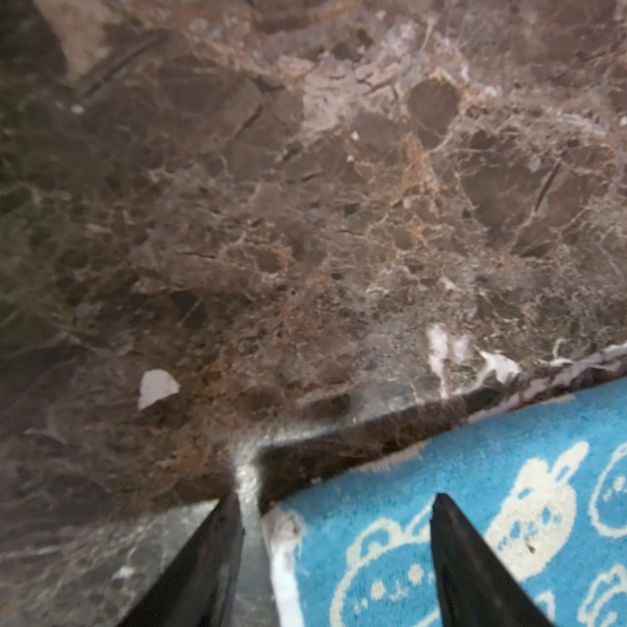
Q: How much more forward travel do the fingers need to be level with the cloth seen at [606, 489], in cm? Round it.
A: 4 centimeters
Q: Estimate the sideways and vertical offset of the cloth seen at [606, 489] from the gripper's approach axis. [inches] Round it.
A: Right 5 inches, down 2 inches
